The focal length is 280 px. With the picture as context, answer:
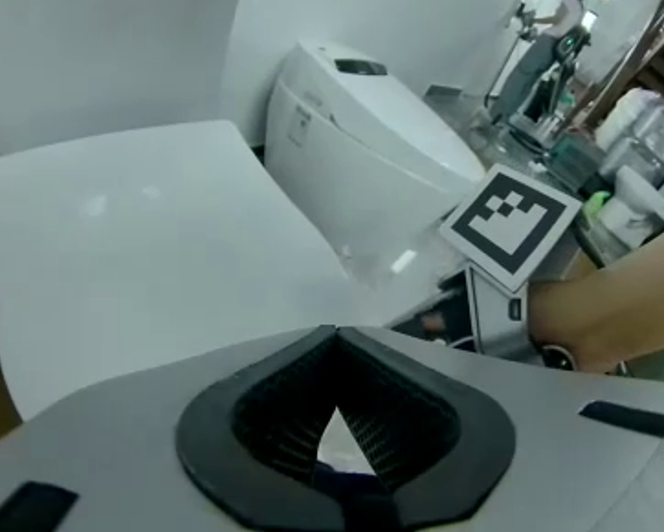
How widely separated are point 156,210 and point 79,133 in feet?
0.56

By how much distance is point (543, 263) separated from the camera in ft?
0.42

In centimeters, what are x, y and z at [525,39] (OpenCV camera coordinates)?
(190.5, -202.8, 173.3)

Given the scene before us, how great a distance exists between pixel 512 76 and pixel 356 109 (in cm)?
231.8

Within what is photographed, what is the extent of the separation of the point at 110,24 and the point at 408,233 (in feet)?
2.62

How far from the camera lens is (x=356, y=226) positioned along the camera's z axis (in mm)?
797

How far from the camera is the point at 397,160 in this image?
58.8cm

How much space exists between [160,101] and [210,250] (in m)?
0.24

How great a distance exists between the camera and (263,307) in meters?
0.29

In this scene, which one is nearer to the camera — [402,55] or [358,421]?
[358,421]

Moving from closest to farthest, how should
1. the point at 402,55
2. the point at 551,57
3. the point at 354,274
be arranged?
the point at 354,274 < the point at 402,55 < the point at 551,57

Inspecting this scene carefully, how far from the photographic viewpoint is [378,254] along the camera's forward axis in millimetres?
938

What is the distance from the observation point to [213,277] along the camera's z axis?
274 mm

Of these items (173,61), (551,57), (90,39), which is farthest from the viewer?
(551,57)

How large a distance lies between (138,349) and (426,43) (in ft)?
5.41

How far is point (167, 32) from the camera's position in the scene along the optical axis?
0.773 ft

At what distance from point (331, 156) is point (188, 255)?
0.49 metres

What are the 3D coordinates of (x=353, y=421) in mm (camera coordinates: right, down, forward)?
(8, 63, 111)

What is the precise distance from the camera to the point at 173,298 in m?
0.25

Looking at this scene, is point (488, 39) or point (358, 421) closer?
point (358, 421)

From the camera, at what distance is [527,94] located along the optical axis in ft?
5.89

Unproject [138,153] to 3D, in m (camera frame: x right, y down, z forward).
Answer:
(-0.244, -0.128, 0.283)
